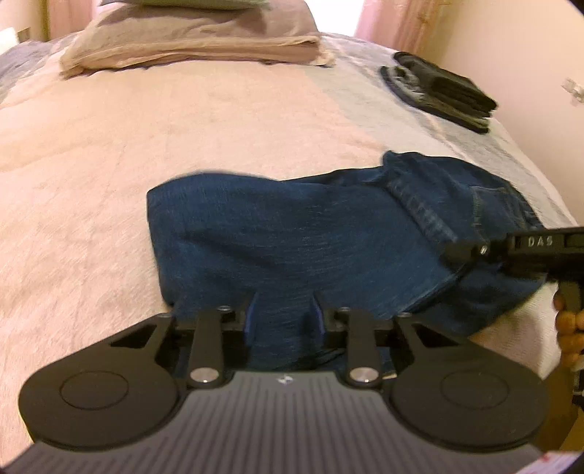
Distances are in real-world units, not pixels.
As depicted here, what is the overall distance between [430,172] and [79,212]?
0.422 meters

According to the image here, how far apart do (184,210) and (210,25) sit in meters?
0.617

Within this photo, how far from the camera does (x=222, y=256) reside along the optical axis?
0.183 m

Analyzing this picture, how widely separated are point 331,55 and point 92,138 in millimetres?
662

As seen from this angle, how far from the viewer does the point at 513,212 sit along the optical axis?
326 millimetres

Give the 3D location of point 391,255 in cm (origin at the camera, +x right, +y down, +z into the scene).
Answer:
(8.5, 1.7, 21.6)

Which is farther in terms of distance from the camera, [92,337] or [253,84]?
[253,84]

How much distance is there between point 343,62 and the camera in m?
0.763

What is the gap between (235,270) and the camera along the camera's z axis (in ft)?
0.586

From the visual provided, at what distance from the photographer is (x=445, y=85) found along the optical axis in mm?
590

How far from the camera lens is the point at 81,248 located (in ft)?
0.659

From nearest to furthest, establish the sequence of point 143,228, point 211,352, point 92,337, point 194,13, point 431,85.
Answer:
1. point 211,352
2. point 92,337
3. point 143,228
4. point 194,13
5. point 431,85

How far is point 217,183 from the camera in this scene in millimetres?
215

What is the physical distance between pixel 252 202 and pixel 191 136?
20.4cm

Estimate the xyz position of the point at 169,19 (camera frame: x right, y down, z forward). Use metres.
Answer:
(-0.303, -0.542, 0.469)

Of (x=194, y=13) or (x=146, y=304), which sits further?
(x=194, y=13)

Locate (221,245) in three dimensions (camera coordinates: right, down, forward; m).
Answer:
(-0.048, 0.007, 0.186)

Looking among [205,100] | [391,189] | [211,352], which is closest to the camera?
[211,352]

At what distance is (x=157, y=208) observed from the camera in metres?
0.199

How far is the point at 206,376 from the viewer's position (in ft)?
0.197

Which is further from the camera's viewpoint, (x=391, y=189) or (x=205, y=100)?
(x=205, y=100)

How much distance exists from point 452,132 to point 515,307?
51.1 cm

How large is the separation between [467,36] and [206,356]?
6.765 feet
